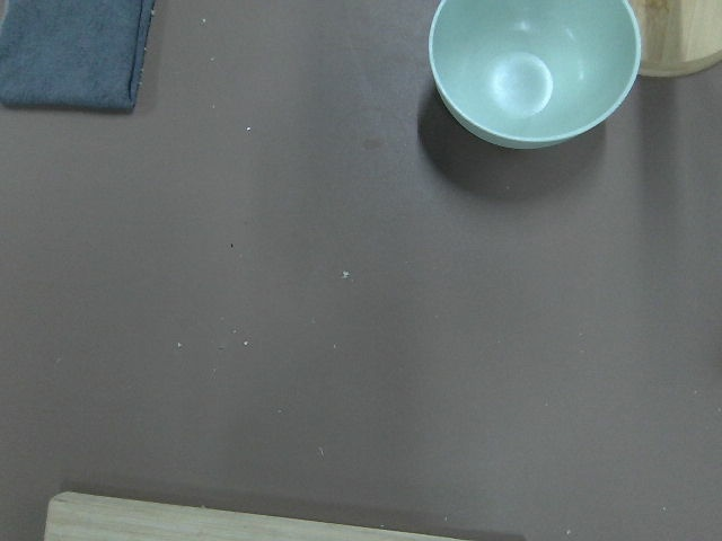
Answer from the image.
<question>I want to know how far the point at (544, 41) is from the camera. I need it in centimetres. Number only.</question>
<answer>38.4</answer>
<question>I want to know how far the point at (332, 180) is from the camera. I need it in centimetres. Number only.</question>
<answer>39.6</answer>
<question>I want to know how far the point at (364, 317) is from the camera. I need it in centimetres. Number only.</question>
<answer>37.9</answer>
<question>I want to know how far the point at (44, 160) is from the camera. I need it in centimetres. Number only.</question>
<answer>42.0</answer>
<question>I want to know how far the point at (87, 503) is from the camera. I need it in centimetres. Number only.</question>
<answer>36.2</answer>
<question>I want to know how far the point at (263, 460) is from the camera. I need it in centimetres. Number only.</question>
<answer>37.1</answer>
